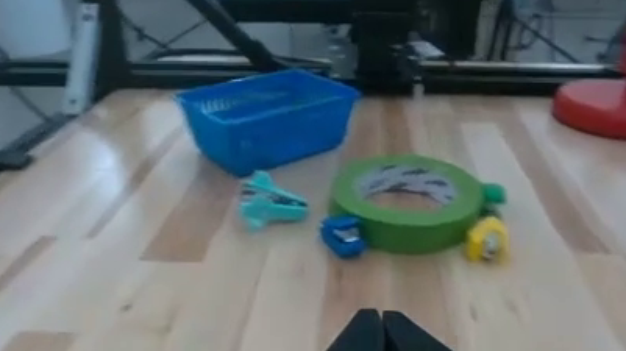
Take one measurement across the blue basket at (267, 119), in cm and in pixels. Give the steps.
True size ≈ 15.8 cm
Opposite edges: (193, 137), (354, 103)
Size in the image = √((354 − 193)² + (137 − 103)²) = 165 px
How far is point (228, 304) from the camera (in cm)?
31.9
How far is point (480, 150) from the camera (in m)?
0.521
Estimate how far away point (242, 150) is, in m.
0.448
